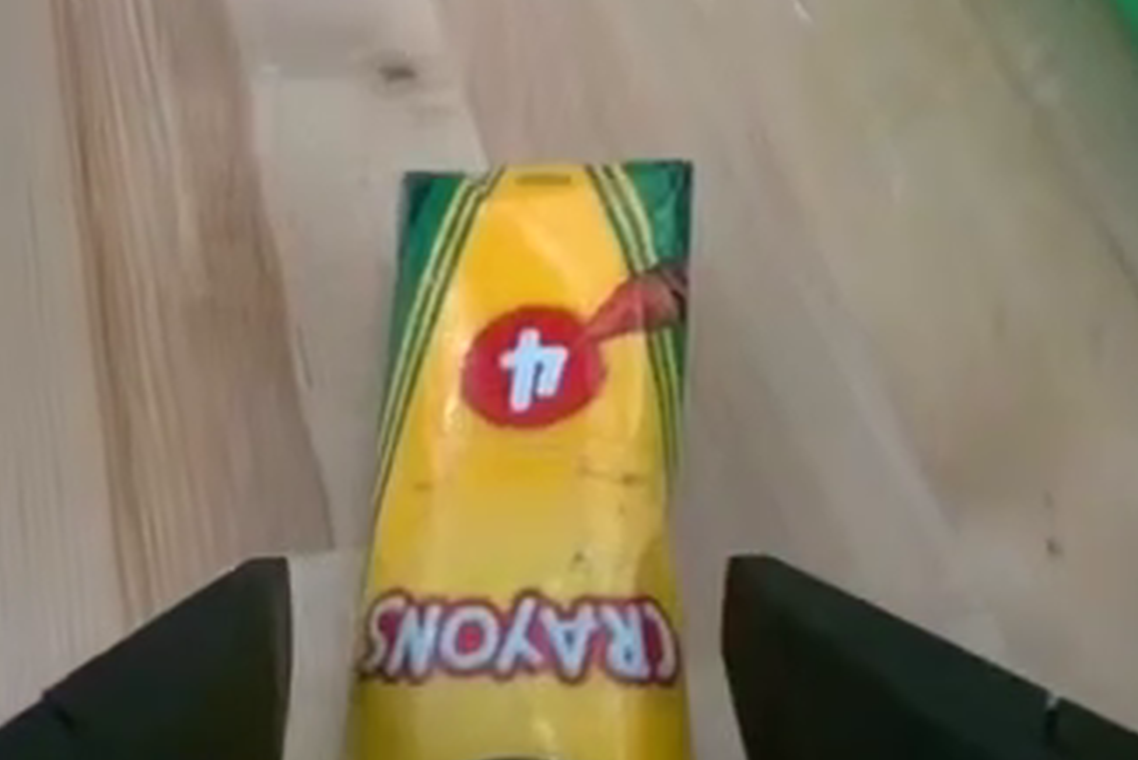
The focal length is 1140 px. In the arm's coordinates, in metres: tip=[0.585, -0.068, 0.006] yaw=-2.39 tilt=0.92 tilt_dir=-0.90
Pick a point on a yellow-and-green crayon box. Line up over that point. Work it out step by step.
Yellow-and-green crayon box: at (530, 516)
Where the gripper would land: (517, 597)
Error right in the picture ≈ 0.000 m
Error up in the picture ≈ 0.006 m
Picture right, in the arm's axes = (cos(yaw), sin(yaw)) = (cos(-2.39), sin(-2.39)) = (-0.731, -0.683)
Picture up, in the arm's axes = (-sin(yaw), cos(yaw)) = (0.683, -0.731)
Move = error right × picture right + error up × picture up = 0.000 × (-0.731, -0.683) + 0.006 × (0.683, -0.731) = (0.004, -0.004) m
Goal = tip + move = (0.585, -0.068) + (0.004, -0.004) = (0.589, -0.072) m
Length of the move = √(0.004² + (-0.004)²) = 0.006 m
Lined up already (within 0.02 m)? 0.006 < 0.02, so yes
